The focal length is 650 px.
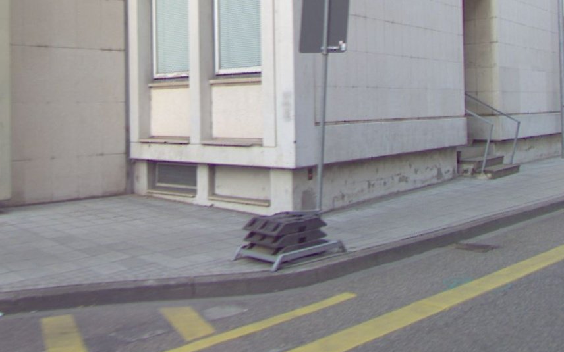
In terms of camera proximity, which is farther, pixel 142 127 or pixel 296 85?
pixel 142 127

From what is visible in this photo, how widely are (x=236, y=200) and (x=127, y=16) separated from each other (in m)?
3.40

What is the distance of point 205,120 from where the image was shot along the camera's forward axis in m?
9.41

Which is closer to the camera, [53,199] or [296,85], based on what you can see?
[296,85]

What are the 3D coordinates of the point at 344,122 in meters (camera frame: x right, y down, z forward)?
(0.85, -0.73, 9.46)

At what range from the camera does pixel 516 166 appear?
14.2m

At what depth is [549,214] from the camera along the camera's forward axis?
33.9 ft

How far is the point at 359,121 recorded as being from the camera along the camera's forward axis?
32.1 feet

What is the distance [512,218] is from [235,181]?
12.4 feet

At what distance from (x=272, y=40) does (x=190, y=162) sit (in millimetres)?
2445

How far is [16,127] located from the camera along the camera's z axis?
28.6 ft

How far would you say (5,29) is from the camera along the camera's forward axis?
7.94 m

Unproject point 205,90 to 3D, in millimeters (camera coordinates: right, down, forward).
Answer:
(-1101, -1172, 9380)

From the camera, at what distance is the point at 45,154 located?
9116 millimetres

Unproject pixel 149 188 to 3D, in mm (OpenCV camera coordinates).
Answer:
(-2071, 215, 10199)

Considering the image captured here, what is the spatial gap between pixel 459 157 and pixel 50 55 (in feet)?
26.1

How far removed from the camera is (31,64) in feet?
28.9

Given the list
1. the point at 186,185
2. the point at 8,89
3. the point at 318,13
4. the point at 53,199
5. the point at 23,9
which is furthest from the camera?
the point at 186,185

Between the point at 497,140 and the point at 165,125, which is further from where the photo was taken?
the point at 497,140

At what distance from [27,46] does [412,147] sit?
20.6 feet

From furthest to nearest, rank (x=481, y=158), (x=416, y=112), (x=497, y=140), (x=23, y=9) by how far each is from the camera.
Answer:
(x=497, y=140)
(x=481, y=158)
(x=416, y=112)
(x=23, y=9)

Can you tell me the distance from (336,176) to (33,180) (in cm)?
430

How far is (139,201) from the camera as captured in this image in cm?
945
